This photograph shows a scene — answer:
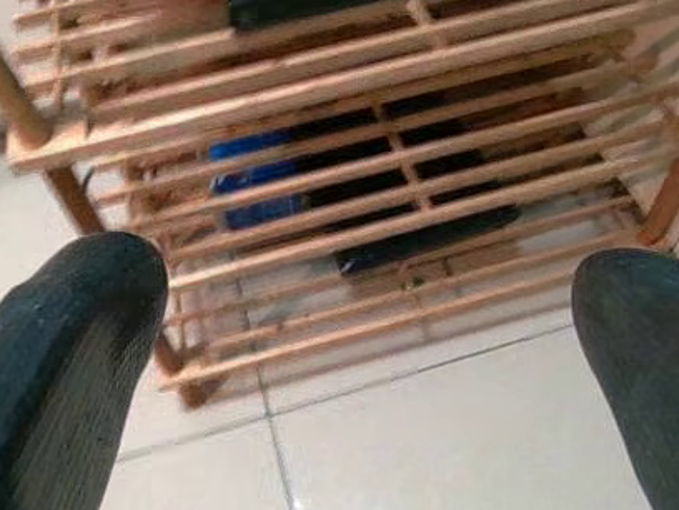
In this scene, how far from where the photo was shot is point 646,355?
8.4 cm

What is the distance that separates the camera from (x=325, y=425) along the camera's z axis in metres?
0.771

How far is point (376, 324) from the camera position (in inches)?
31.11

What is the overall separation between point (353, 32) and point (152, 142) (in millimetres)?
167

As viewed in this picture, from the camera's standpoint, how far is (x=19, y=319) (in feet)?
0.229

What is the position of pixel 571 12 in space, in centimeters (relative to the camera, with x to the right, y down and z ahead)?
(16.3, -17.0, 46.7)

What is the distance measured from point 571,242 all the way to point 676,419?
0.812 meters

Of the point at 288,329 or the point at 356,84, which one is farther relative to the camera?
the point at 288,329

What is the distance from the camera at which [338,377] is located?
2.628 feet

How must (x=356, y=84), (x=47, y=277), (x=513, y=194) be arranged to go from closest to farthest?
(x=47, y=277), (x=356, y=84), (x=513, y=194)

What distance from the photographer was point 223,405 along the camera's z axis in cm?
79.3

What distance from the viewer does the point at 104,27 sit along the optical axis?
19.66 inches

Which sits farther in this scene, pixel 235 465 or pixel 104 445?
pixel 235 465

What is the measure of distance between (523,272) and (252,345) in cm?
34.4

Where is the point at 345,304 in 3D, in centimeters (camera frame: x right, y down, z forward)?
(0.6, 5.8, 81.8)

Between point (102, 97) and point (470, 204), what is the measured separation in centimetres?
35.4

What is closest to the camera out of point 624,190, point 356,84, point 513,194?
point 356,84

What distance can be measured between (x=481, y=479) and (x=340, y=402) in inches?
6.75

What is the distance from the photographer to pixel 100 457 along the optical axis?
3.14 inches

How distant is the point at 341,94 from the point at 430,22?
78 millimetres

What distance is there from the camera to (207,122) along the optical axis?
1.422 ft

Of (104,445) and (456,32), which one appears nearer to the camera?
(104,445)

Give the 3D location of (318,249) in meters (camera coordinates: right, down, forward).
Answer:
(-0.020, -0.006, 0.630)
